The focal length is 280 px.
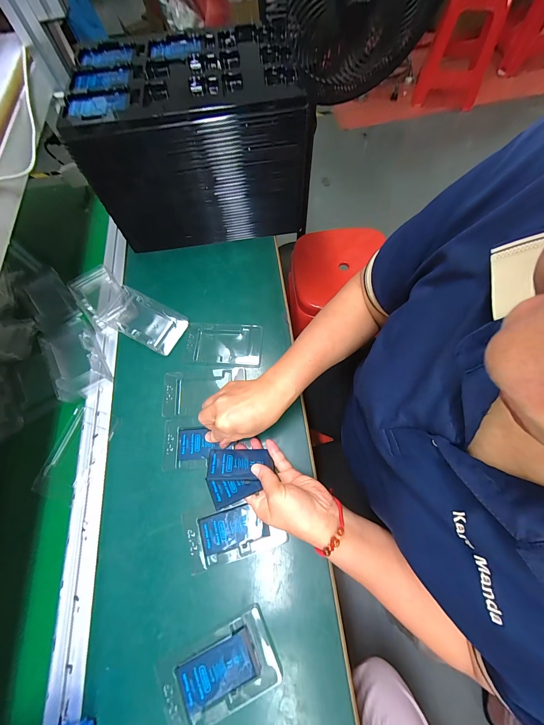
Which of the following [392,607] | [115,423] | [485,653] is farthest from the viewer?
[115,423]

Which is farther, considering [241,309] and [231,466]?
[241,309]

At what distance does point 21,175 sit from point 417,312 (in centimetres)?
52.3

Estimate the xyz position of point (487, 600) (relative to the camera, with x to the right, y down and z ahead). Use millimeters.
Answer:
(151, 168, 200)

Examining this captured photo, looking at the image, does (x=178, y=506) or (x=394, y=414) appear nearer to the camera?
(x=394, y=414)

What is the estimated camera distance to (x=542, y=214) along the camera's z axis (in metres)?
0.166

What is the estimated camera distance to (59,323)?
19.59 inches

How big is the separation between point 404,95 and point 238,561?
2.579 metres

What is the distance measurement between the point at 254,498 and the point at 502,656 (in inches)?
9.38

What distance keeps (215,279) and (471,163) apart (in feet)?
7.949

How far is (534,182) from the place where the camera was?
6.69 inches

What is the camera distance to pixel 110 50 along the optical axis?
441 mm

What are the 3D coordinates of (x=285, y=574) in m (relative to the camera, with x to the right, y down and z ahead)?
(0.017, 0.264, 0.354)

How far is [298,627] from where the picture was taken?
1.102 feet

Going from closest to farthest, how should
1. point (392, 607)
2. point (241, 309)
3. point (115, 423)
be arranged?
point (392, 607), point (115, 423), point (241, 309)

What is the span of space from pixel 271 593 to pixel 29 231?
907 millimetres

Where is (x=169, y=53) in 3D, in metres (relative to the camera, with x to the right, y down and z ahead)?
(-0.158, -0.476, 0.437)

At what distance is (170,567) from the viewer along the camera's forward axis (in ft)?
1.176

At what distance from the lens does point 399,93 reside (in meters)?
1.816

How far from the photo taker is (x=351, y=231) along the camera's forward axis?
0.884 metres

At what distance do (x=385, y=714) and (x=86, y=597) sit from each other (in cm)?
62.2

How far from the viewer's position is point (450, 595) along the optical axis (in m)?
0.222

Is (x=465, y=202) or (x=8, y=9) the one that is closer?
(x=465, y=202)
